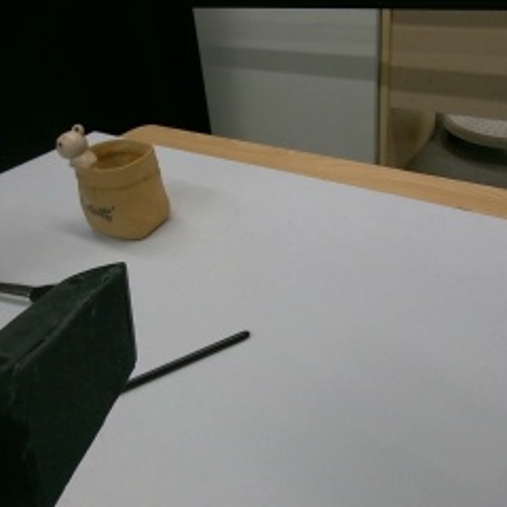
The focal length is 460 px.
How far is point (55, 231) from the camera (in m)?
0.47
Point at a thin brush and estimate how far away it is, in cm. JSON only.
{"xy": [186, 358], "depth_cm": 31.4}
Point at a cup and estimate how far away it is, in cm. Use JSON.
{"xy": [121, 189], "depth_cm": 41.3}
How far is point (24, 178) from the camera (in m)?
0.59
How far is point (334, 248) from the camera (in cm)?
41.0
